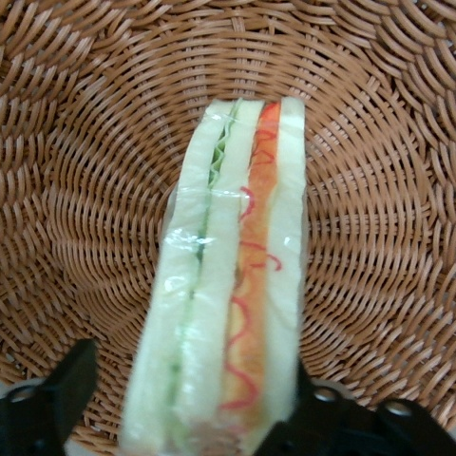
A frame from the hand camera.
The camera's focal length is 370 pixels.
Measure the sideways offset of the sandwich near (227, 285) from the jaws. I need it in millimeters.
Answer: Right 16 mm
